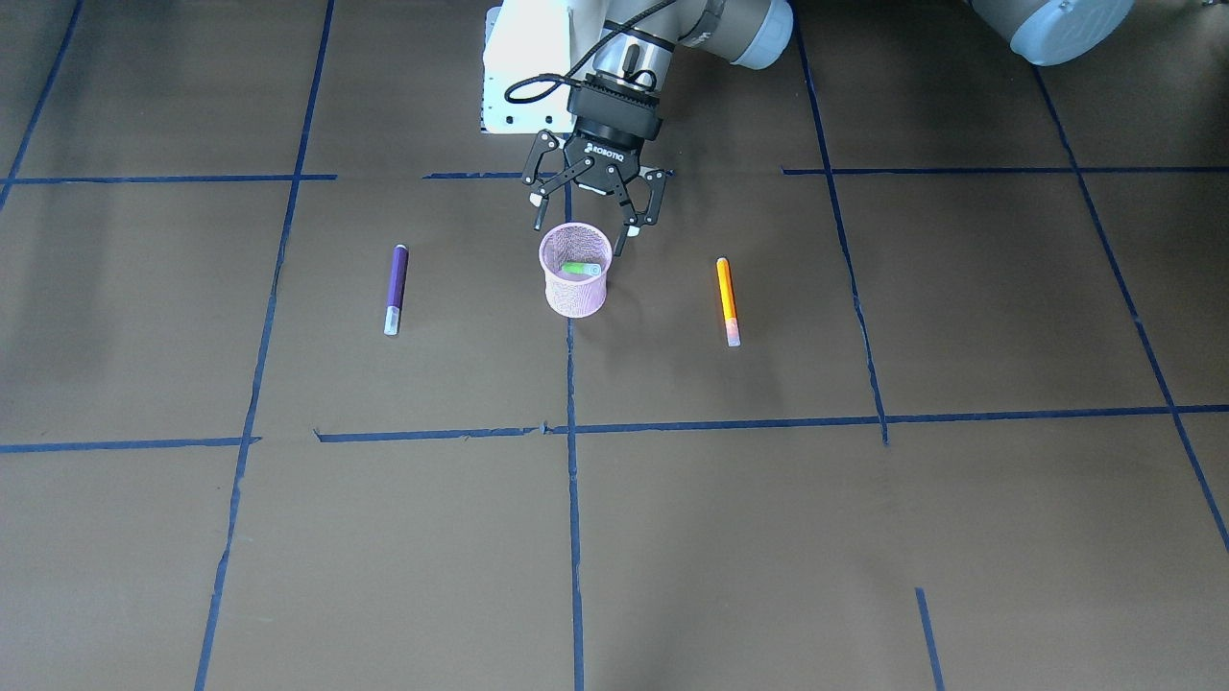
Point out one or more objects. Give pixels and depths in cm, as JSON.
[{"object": "orange highlighter pen", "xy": [730, 306], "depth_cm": 91.1}, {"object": "purple highlighter pen", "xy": [399, 258], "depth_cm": 91.8}]
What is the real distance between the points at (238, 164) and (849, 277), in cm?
90.5
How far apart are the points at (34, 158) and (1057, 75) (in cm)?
161.5
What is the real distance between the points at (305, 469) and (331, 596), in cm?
15.4
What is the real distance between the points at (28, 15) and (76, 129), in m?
0.27
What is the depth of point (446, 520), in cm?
78.3
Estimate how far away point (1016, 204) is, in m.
1.01
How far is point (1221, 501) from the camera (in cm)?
83.1
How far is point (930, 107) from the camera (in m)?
1.08
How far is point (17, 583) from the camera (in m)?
0.73
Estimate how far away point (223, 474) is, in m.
0.79
